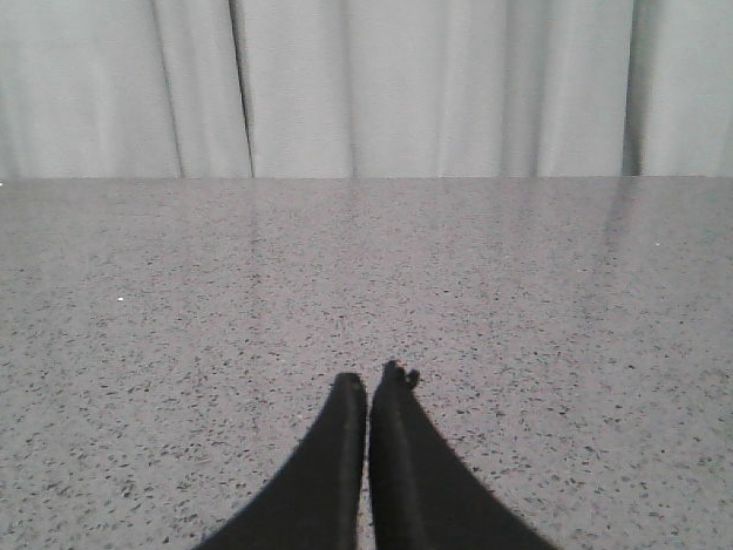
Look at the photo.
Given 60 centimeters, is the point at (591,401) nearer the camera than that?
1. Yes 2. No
1.
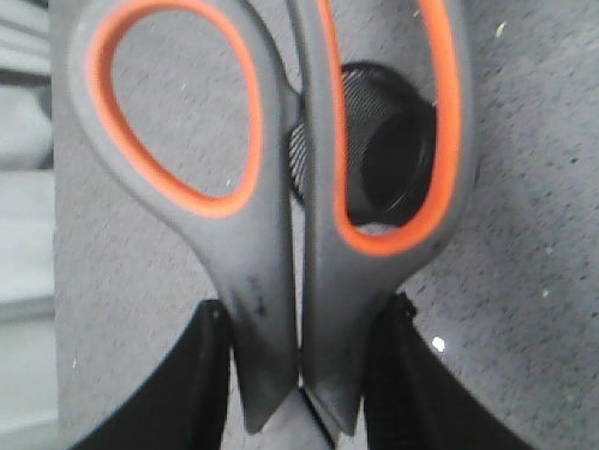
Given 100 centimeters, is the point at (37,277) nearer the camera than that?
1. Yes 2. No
1.
